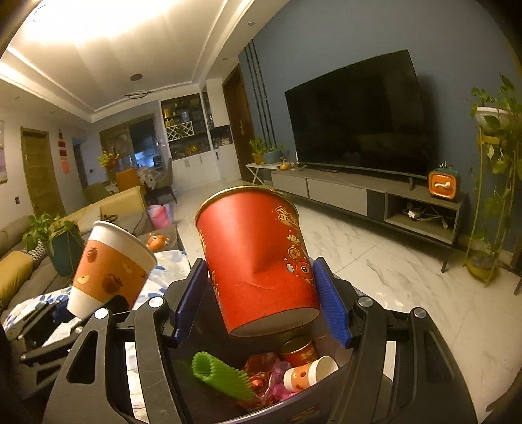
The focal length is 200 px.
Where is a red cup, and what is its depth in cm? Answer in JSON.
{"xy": [260, 270], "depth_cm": 9.5}
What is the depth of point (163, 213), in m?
2.057
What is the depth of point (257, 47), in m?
2.194
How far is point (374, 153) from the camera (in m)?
1.275
